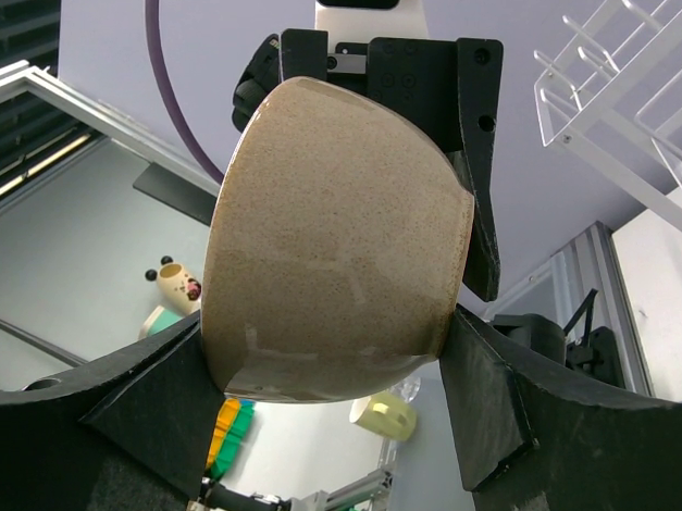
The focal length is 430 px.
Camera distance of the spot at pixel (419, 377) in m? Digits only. 0.923
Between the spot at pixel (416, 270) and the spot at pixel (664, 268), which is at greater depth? spot at pixel (664, 268)
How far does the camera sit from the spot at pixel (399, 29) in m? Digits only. 0.206
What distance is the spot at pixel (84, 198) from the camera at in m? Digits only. 2.833
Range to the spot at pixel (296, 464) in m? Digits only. 2.064
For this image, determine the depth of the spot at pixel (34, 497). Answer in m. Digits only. 0.061
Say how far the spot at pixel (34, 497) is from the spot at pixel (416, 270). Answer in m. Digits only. 0.089
